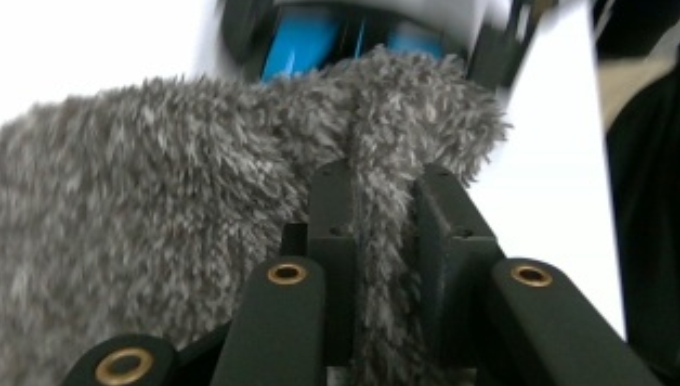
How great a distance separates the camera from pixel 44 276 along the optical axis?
9.8 cm

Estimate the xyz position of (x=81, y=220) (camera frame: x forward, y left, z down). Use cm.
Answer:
(9.9, 5.5, 0.6)

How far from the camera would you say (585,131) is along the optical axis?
171mm

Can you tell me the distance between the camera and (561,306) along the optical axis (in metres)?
0.059

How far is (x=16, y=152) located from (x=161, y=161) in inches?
1.36

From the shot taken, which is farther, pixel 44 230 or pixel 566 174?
pixel 566 174

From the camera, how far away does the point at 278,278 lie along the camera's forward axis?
64mm

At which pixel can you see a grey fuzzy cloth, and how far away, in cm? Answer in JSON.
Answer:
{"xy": [148, 191], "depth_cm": 9.7}

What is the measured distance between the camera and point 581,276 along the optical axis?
0.504 ft

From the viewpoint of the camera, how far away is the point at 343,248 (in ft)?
0.220

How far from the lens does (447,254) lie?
6.7 centimetres

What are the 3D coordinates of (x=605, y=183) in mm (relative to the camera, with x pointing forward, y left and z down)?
(165, -93, -4)

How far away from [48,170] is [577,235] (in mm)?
155

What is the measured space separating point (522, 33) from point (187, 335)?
0.115m

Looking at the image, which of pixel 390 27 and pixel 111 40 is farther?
pixel 111 40

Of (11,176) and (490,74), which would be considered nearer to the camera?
(11,176)

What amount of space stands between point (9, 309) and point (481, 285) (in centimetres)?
9.4

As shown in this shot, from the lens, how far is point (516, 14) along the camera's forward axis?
0.129 metres
